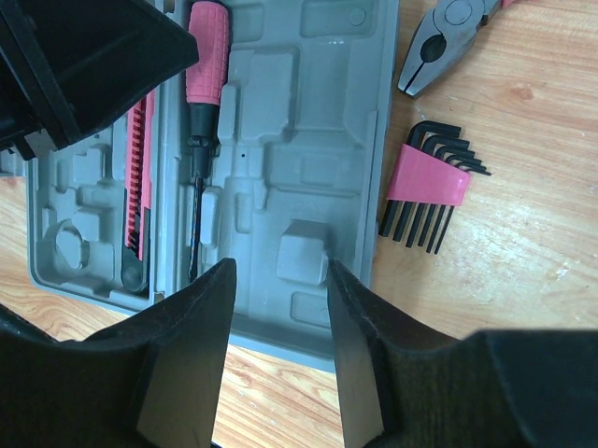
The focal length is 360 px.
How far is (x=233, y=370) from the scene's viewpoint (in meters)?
0.237

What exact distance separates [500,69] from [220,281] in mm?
156

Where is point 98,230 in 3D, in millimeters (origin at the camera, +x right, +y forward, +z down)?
(-137, 251, 6)

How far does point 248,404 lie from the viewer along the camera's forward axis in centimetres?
23.5

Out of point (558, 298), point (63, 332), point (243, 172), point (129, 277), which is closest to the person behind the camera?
point (558, 298)

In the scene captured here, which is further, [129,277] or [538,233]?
[129,277]

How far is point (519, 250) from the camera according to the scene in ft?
0.558

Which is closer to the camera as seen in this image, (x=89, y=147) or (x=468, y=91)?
(x=468, y=91)

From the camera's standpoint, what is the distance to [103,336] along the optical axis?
73 millimetres

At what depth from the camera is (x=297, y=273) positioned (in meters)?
0.192

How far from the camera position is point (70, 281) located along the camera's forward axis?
0.264 meters

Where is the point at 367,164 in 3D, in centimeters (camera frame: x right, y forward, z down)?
(3.3, 16.8, -2.6)

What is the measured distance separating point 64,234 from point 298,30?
0.220 m

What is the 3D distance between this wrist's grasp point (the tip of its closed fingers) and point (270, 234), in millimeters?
61

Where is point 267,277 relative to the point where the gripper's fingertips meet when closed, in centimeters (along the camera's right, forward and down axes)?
(-1.0, 6.1, 1.3)

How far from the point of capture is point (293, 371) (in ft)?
0.724

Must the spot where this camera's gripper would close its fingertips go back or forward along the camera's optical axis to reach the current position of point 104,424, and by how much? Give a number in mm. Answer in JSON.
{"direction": "back", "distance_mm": 94}

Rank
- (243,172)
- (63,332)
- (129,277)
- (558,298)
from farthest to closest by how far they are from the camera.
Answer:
1. (63,332)
2. (129,277)
3. (243,172)
4. (558,298)

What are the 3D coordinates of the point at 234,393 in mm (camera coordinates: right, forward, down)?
(-40, 238, 113)

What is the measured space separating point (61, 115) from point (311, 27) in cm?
12.7

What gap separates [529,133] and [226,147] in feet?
0.497

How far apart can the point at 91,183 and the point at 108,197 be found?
0.047ft

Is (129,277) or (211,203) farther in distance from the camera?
(129,277)

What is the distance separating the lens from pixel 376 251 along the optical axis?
0.195m

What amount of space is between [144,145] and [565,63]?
0.225 metres

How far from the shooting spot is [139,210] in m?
0.232

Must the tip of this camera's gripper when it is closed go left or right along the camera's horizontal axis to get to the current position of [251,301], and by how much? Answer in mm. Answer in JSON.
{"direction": "left", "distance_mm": 20}
